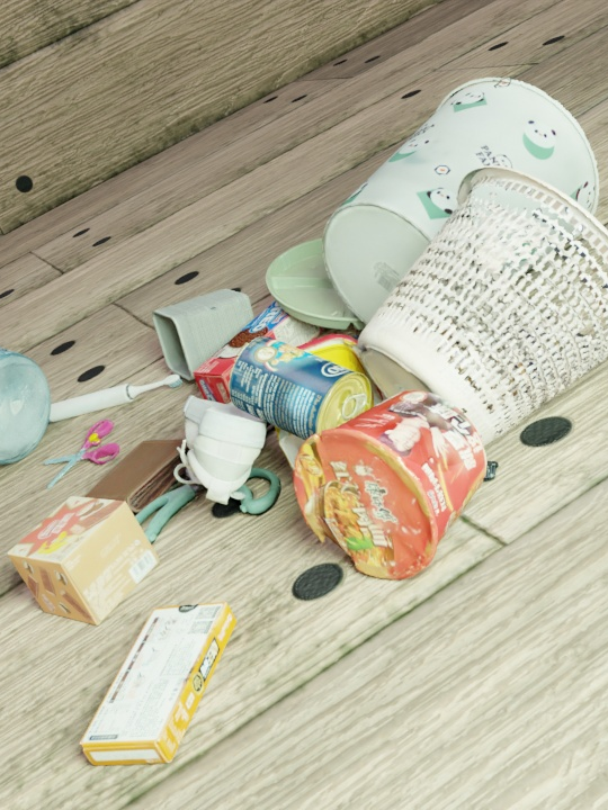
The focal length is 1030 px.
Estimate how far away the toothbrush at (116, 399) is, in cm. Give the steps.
Opposite edges: (49, 414), (182, 379)
Real size parallel to the image plane ≈ 19.0 cm
Size in pixels = √((182 − 49)² + (414 − 379)²) = 138 px
Depth = focal length × real size / size in pixels = 1030 × 19.0 / 138 = 141.8 cm
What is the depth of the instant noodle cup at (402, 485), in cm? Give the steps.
Opposite edges: (458, 408), (356, 569)
Real size parallel to the image plane ≈ 15.6 cm
Size in pixels = √((458 − 356)² + (569 − 408)²) = 191 px
Depth = focal length × real size / size in pixels = 1030 × 15.6 / 191 = 84.1 cm
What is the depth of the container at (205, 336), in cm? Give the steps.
Opposite edges: (161, 348), (253, 317)
Real size parallel to the image plane ≈ 13.1 cm
Size in pixels = √((253 − 161)² + (348 − 317)²) = 97 px
Depth = focal length × real size / size in pixels = 1030 × 13.1 / 97 = 139.1 cm
